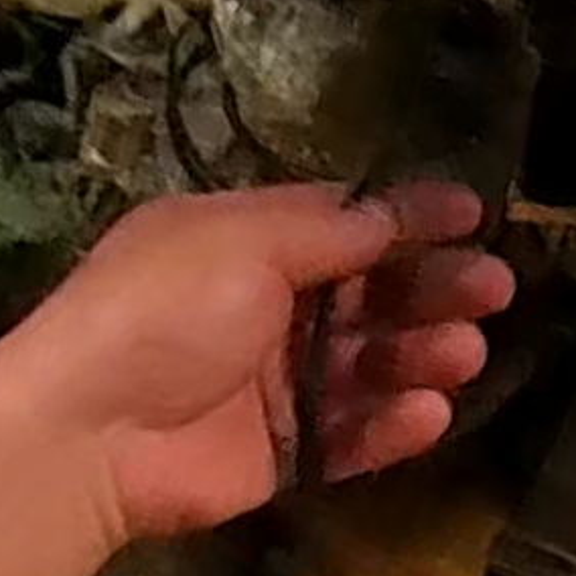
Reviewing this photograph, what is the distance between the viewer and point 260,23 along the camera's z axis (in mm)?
1337

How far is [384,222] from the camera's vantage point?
1.345 ft

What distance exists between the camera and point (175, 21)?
138.3cm

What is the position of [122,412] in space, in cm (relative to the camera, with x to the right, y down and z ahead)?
(-4.5, 3.4, 35.4)

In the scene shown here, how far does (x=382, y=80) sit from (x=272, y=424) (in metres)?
0.99

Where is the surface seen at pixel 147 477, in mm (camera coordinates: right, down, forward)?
(-40, 54, 364)

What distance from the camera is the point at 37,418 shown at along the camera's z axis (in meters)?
0.35

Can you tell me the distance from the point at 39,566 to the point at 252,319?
0.300 ft

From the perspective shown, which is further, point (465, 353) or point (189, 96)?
point (189, 96)

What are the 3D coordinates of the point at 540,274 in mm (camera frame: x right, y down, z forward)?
(271, -14, 1383)

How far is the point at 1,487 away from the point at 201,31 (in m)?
1.07

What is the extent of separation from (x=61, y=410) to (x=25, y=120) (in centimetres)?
111.6

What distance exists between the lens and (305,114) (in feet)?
4.41

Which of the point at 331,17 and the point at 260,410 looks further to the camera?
the point at 331,17

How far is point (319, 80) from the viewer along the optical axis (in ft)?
4.39

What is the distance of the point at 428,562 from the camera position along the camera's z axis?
1.32 meters

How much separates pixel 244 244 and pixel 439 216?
9.0 centimetres

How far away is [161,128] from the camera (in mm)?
1373

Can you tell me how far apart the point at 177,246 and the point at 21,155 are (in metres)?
1.11

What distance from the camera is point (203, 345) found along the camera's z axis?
361 millimetres

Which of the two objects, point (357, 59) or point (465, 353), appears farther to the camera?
point (357, 59)
